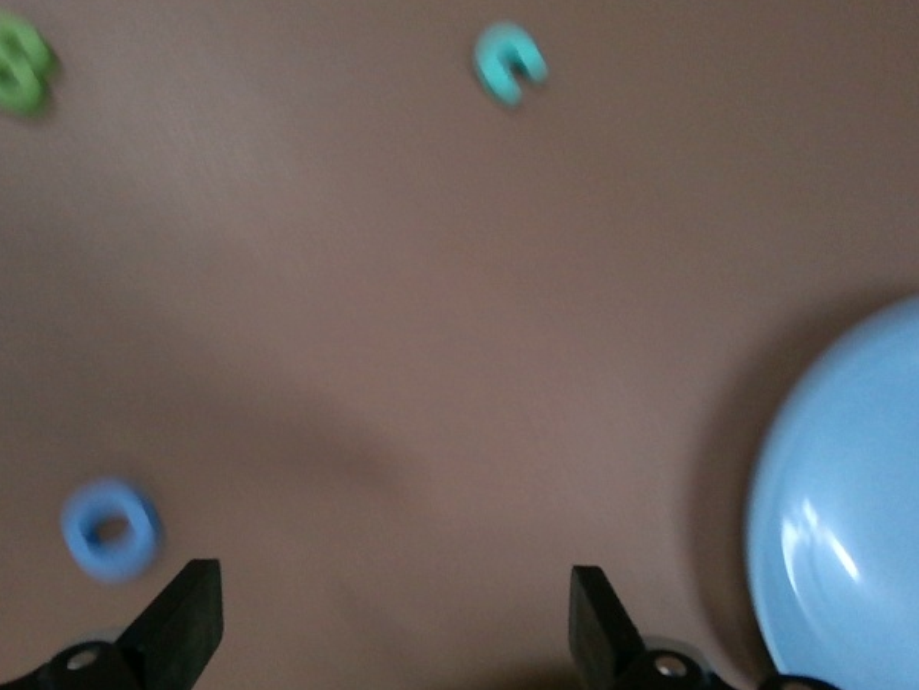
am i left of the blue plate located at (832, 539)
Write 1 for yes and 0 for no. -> 1
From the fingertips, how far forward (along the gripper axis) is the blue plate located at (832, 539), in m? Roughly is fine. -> 0.08 metres
